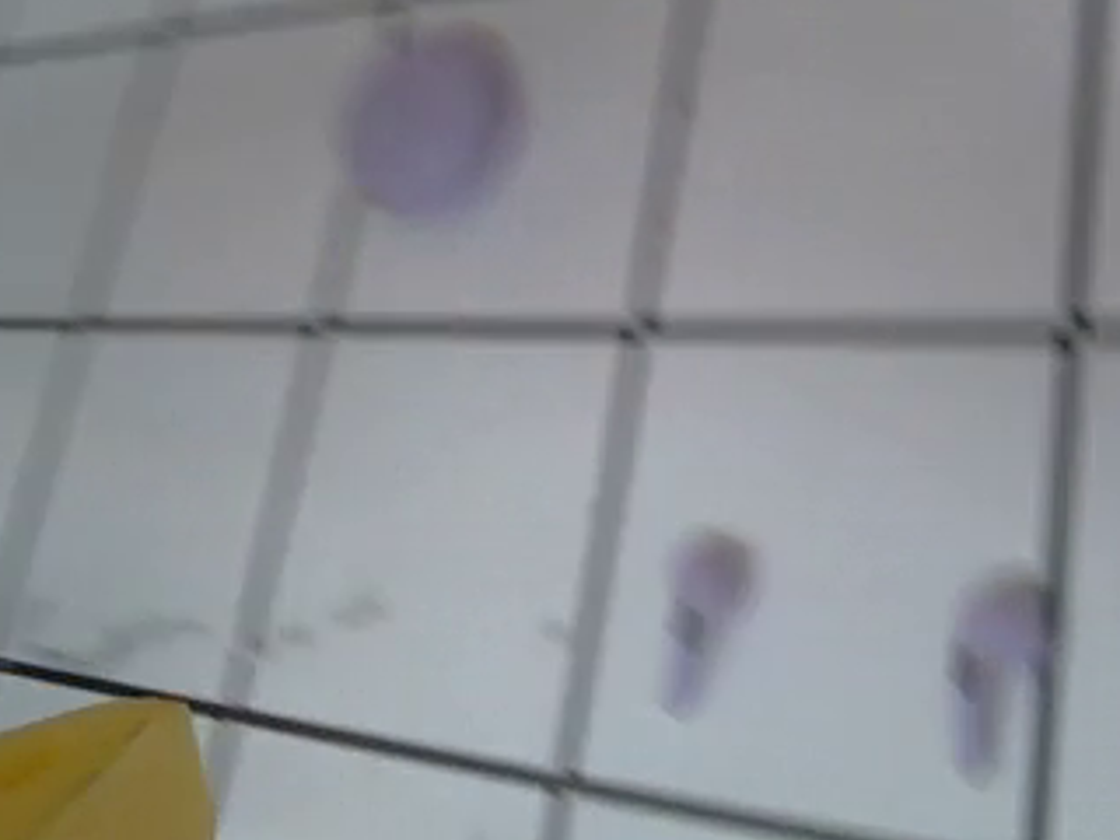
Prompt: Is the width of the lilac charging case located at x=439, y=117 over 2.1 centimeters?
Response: Yes

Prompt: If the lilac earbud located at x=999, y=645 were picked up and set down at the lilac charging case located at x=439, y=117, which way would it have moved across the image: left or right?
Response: Left

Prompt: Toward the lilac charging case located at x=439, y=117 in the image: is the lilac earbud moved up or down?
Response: Up

